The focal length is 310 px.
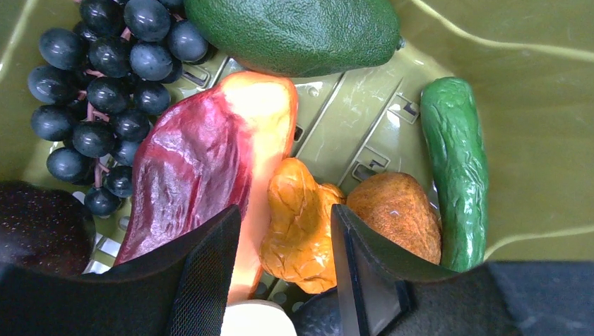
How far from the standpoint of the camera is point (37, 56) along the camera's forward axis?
0.147m

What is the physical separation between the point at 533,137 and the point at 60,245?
0.775ft

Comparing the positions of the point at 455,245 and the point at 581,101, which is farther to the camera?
the point at 455,245

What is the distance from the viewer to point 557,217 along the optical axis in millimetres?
136

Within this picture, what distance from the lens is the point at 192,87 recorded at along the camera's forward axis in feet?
0.597

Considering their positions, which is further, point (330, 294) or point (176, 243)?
point (330, 294)

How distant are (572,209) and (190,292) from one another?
0.158 meters

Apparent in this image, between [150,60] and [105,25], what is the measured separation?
0.095 ft

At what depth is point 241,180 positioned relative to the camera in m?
0.163

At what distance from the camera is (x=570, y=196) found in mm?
133

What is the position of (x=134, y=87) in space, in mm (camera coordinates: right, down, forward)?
(-86, -43, 163)

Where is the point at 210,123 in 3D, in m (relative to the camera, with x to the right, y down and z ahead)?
(-0.044, -0.023, 0.158)

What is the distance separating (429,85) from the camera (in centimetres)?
16.9

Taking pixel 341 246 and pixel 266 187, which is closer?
pixel 341 246

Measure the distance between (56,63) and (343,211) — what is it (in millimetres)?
150

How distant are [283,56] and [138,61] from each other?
0.227ft

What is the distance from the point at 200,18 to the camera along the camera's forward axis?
0.420 ft

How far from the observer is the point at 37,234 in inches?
5.49

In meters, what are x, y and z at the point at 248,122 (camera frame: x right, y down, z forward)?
(-0.025, -0.023, 0.156)

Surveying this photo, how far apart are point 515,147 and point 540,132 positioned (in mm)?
17

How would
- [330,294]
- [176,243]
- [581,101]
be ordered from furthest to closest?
[330,294] → [581,101] → [176,243]

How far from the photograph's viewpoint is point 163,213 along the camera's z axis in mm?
165

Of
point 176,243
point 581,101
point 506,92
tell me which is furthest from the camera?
point 506,92
